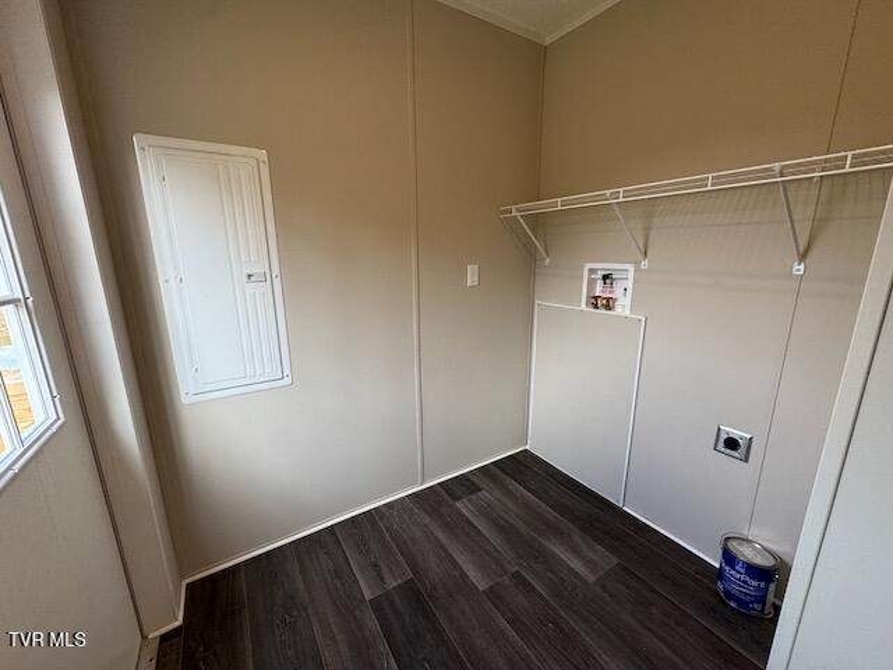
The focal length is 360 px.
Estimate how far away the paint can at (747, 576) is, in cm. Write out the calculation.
Edge pixels: (747, 537), (748, 615)
Actual size ≈ 30.1 cm
Apparent size = sqrt((748 - 747)^2 + (615 - 537)^2) = 78 px
Distance from the camera = focal length * actual size / apparent size = 360 * 30.1 / 78 = 138.9 cm
